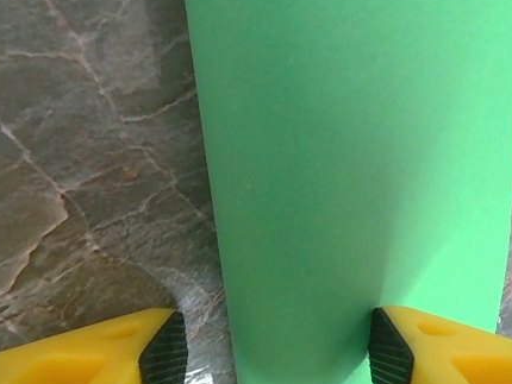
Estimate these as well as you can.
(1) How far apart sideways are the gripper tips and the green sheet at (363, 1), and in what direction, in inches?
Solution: It comes to 0.6 inches to the right.
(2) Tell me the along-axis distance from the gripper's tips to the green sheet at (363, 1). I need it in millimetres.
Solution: Around 11 millimetres to go.
